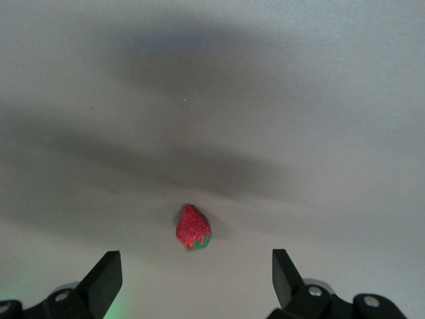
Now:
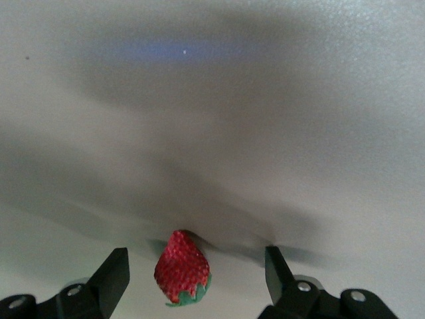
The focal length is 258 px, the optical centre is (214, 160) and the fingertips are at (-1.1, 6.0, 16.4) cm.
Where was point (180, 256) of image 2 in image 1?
[191, 221]
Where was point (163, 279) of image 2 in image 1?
[182, 235]
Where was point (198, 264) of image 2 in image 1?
[203, 224]
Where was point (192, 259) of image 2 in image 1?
[199, 221]
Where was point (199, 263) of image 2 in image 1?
[203, 223]
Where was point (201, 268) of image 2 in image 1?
[205, 226]
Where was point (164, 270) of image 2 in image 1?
[183, 229]
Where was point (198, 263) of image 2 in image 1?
[203, 223]
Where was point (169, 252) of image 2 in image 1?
[184, 218]
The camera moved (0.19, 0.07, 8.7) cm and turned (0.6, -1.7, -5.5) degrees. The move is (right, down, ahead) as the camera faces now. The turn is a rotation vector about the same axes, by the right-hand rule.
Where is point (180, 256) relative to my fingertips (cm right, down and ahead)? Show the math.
Same point in image 1: (191, 221)
Lens distortion: small
Corrected for the turn = (191, 221) rotated by (-0.6, 1.7, 5.5) degrees = (193, 222)
Parallax in y = 222 - 256 = -34 px
Pixels from centre = 222 - 160 = 62 px
Depth = (focal length · move down - pixels from centre · move ahead) / parallax = (258 · 0.07 - 62 · 8.7) / (-34) = (18.06 - 539.4) / (-34) = -521.34 / (-34) = 15.3 cm
Right of the camera = (x - centre x) · depth / focal length = (180 - 214) · 15.3 / 258 = -2.0 cm
Down from the camera = (y - centre y) · depth / focal length = (256 - 160) · 15.3 / 258 = 5.7 cm
From the fingertips = (right, down, depth) - fingertips = (-2.0, 5.7, 15.3) - (-1.1, 6.0, 16.4) = (-0.9, -0.3, -1.1) cm
Between the fingers? yes
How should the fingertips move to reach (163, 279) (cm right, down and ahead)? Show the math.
Same point in image 1: (182, 235)
Lens distortion: small
Corrected for the turn = (182, 235) rotated by (-0.6, 1.7, 5.5) degrees = (182, 235)
Parallax in y = 235 - 279 = -44 px
Pixels from centre = 235 - 160 = 75 px
Depth = (focal length · move down - pixels from centre · move ahead) / parallax = (258 · 0.07 - 75 · 8.7) / (-44) = (18.06 - 652.5) / (-44) = -634.44 / (-44) = 14.4 cm
Right of the camera = (x - centre x) · depth / focal length = (163 - 214) · 14.4 / 258 = -2.8 cm
Down from the camera = (y - centre y) · depth / focal length = (279 - 160) · 14.4 / 258 = 6.6 cm
From the fingertips = (right, down, depth) - fingertips = (-2.8, 6.6, 14.4) - (-1.1, 6.0, 16.4) = (-1.7, 0.6, -2.0) cm
Between the fingers? yes
